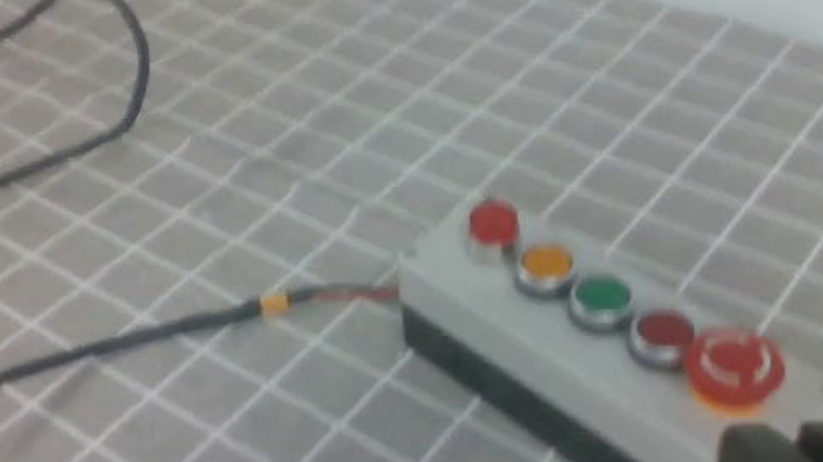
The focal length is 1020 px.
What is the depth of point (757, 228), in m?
0.594
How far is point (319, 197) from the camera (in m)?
0.643
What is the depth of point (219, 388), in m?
0.535
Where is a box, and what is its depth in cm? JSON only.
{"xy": [611, 355], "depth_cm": 45.0}
